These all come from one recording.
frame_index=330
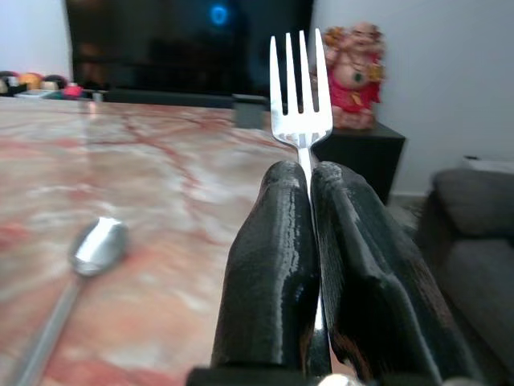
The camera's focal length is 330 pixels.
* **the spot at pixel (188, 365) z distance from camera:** 179 millimetres.
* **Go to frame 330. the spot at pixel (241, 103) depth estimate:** 696 millimetres.
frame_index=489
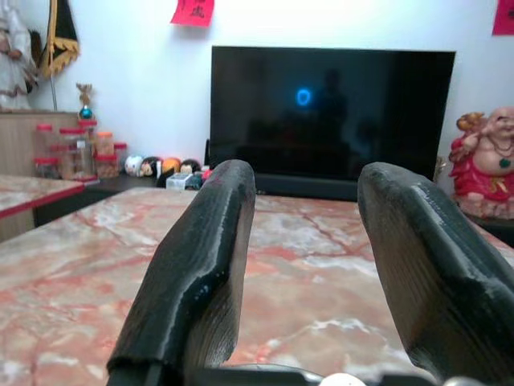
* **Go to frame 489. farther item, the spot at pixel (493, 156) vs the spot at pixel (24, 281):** The spot at pixel (493, 156).
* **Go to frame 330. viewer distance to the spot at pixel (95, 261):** 235 millimetres.
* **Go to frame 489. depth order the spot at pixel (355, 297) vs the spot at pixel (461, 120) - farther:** The spot at pixel (461, 120).
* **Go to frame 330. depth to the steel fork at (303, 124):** 123 millimetres.
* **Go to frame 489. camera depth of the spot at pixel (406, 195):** 71 millimetres.
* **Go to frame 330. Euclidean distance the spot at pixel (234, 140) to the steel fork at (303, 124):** 473 millimetres.
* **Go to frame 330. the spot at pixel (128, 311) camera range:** 212 millimetres.
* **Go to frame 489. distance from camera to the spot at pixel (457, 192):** 1374 millimetres.
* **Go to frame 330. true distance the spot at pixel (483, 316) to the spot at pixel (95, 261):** 938 millimetres.
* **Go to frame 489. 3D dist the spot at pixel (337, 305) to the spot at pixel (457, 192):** 1255 millimetres.
